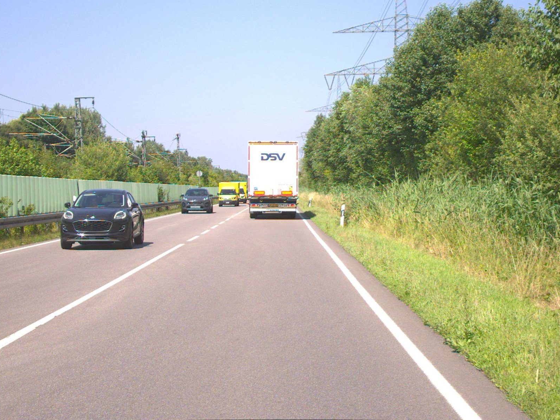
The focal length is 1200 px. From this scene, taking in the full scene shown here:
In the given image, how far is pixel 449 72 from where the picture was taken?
165 ft

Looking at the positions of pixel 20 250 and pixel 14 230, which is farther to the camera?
pixel 14 230

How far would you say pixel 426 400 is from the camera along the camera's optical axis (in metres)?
8.66

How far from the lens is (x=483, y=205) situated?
30.8m

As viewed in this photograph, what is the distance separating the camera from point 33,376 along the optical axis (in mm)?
9788

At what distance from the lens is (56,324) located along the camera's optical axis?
1355 centimetres

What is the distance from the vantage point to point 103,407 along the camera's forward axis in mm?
8371

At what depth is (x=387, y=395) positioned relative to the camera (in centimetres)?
899

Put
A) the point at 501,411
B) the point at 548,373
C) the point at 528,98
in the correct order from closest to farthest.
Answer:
1. the point at 501,411
2. the point at 548,373
3. the point at 528,98

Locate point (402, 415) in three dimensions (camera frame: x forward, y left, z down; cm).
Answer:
(814, -83, 139)

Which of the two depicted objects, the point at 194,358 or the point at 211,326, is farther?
the point at 211,326

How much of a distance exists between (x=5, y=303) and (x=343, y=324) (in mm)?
4933

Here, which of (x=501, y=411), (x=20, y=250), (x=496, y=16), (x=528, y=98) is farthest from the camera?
(x=496, y=16)

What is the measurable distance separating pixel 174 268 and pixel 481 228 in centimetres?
674

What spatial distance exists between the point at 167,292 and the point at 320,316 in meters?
3.84

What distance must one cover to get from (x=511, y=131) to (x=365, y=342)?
72.9 ft

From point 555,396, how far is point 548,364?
1.05 meters

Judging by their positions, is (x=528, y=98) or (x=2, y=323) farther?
(x=528, y=98)

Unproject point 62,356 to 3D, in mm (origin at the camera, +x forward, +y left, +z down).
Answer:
(10986, 1991, 1331)

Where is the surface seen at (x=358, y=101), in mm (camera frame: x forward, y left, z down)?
(74488, -4895, -6680)

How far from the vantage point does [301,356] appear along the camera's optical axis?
1090 cm

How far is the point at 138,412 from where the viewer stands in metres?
8.35

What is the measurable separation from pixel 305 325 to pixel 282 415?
5.38 metres
